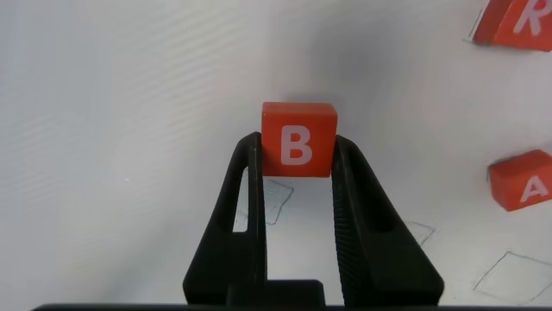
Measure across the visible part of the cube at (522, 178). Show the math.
Actual span ≈ 3.1 cm
Edge pixels: (515, 156), (531, 204)
Span in pixels = sqrt((531 - 515)^2 + (204 - 156)^2) = 51 px
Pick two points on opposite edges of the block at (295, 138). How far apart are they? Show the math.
Actual span ≈ 3.0 cm
Edge pixels: (261, 138), (334, 140)
Span in pixels = sqrt((334 - 261)^2 + (140 - 138)^2) = 73 px
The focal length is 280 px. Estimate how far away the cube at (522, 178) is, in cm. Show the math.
Distance = focal length * actual span / span in pixels = 280 * 3.1 / 51 = 17.0 cm
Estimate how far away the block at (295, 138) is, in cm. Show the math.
Distance = focal length * actual span / span in pixels = 280 * 3.0 / 73 = 11.5 cm
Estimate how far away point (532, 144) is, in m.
0.172
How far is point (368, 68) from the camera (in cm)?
15.2
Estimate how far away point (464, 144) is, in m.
0.173
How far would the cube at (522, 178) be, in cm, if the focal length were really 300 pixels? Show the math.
Distance = focal length * actual span / span in pixels = 300 * 3.1 / 51 = 18.2 cm
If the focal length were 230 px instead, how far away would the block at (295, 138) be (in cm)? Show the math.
Distance = focal length * actual span / span in pixels = 230 * 3.0 / 73 = 9.5 cm
